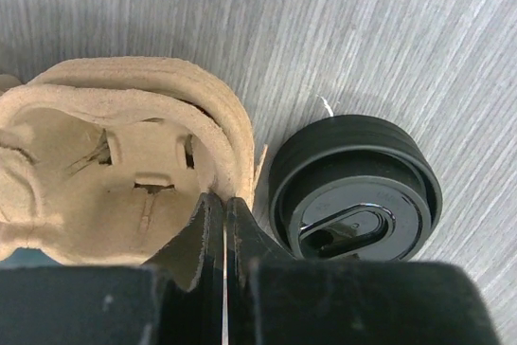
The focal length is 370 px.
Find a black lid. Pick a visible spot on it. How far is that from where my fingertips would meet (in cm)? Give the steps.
Where the fingertips would meet: at (223, 202), depth ≈ 14.9 cm
Black lid: at (356, 191), depth ≈ 17.5 cm
Forward = object depth − fingertip depth = 17.5 − 14.9 = 2.6 cm
Right of the fingertips ≈ 6.2 cm
Down from the fingertips ≈ -0.2 cm
Total distance = √(forward² + right² + down²) = √(2.6² + 6.2² + (-0.2)²) = 6.7 cm
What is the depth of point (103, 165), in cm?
19.1
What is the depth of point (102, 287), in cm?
3.3
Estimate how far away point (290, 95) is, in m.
0.196
